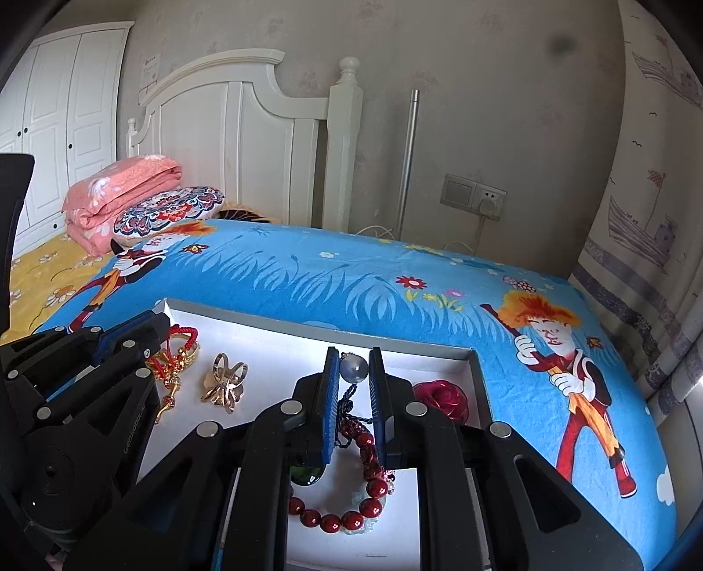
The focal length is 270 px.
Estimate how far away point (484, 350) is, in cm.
25.3
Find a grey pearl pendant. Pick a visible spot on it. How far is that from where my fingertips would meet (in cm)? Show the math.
Where the fingertips would meet: pixel (355, 365), depth ≈ 12.9 cm
Grey pearl pendant: pixel (352, 367), depth ≈ 12.1 cm
Ahead = object depth - fingertip depth = 12.1 - 12.9 = -0.8 cm
Right of the fingertips ≈ -0.2 cm
Down from the fingertips ≈ -0.1 cm
Straight-line distance = √(ahead² + right² + down²) = √((-0.8)² + (-0.2)² + (-0.1)²) = 0.8 cm
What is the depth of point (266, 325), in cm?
22.0
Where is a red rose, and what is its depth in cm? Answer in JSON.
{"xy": [443, 395], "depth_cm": 17.3}
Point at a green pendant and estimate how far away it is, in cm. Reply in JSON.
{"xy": [303, 476], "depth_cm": 13.2}
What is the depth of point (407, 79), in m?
0.568
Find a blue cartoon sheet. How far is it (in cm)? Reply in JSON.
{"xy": [555, 375], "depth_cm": 22.1}
